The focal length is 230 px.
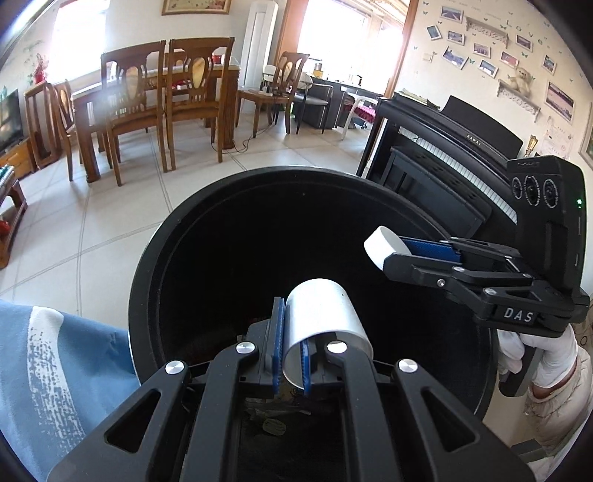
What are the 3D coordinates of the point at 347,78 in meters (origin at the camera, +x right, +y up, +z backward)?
(0.965, 2.911, -3.065)

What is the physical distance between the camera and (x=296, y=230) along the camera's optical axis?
10.66 inches

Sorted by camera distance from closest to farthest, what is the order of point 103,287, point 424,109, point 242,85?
point 103,287, point 424,109, point 242,85

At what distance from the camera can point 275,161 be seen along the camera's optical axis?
1915 mm

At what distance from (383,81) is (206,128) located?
2.926 m

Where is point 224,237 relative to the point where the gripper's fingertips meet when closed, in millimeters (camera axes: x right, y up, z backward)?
(-61, 44, -72)

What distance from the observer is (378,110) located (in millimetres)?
1331

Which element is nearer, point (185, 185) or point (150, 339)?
point (150, 339)

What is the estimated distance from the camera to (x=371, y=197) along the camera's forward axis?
25.9 cm

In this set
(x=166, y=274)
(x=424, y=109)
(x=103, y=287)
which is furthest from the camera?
(x=424, y=109)

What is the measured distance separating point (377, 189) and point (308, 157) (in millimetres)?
2049

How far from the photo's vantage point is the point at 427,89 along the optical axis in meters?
1.294

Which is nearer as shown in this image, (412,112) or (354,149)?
(412,112)

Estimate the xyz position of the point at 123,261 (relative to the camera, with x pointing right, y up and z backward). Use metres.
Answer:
(-0.856, -0.069, -0.934)

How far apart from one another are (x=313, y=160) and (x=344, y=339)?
219.8cm

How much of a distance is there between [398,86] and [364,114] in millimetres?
846

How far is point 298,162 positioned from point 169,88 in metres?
1.309

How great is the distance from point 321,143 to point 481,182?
1877 mm

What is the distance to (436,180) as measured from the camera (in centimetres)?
108.1

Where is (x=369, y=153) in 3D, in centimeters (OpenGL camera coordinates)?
(65.4, 78.9, -171.9)

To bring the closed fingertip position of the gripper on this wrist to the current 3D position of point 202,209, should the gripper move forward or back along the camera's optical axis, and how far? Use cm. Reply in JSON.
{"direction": "forward", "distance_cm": 3.8}

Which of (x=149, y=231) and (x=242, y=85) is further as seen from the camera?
(x=242, y=85)

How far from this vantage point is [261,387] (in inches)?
2.64

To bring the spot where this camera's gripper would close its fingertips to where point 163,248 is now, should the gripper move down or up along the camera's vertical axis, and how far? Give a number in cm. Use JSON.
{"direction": "up", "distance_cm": 3.4}

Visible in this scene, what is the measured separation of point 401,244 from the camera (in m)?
0.155

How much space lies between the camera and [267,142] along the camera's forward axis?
2.217 metres

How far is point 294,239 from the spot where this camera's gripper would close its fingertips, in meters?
0.153
